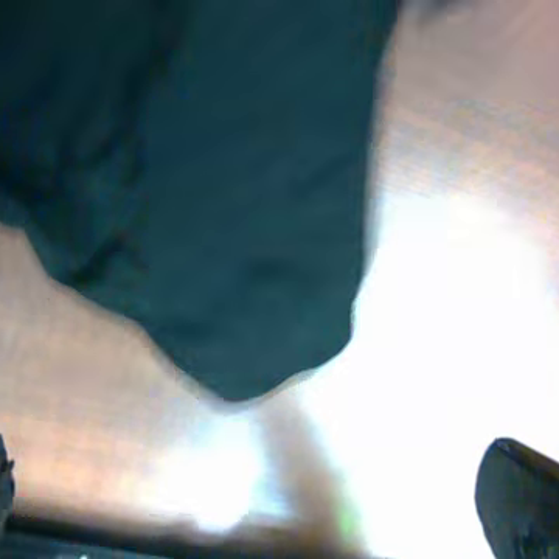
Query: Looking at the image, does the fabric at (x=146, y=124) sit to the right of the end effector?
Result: No
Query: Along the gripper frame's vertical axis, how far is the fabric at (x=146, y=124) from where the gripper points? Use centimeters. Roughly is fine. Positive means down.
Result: -4
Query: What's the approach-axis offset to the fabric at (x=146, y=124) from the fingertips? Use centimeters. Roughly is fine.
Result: 14
